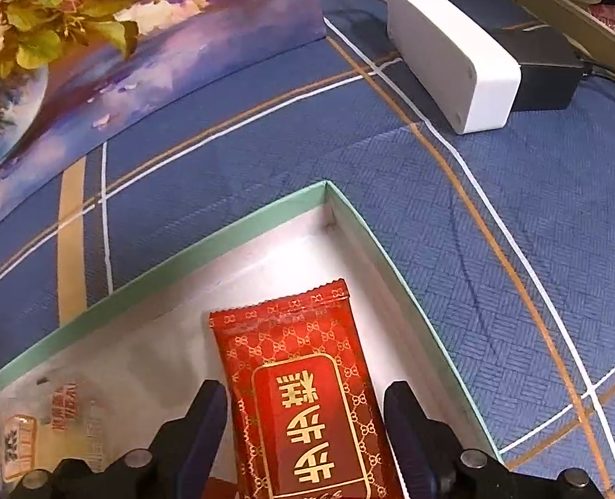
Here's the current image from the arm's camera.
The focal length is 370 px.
Query: What's the camera's distance to the spot at pixel (262, 487)? No need to be exact. Don't use digits.
Result: Ninety-nine millimetres
Query: When you look at this photo, can you tell me which of the two, the spot at pixel (243, 393) or the spot at pixel (327, 47), is positioned farther away from the camera that took it?
Result: The spot at pixel (327, 47)
Query: Estimate how far from the lens the spot at pixel (529, 362) is. No need to be exact. Don't use digits.
Result: One hundred twenty-eight millimetres
Query: Relative to the camera, is the spot at pixel (119, 451) farther off than the spot at pixel (244, 463)?
Result: Yep
Query: How far is the spot at pixel (77, 131) from where the picture was taken? No need to be exact. Don't use digits.
Result: Two hundred thirty-six millimetres
Query: So how far is the spot at pixel (243, 393) from the spot at pixel (119, 451)? No need to be exact. Don't use digits.
Result: Eighty-four millimetres
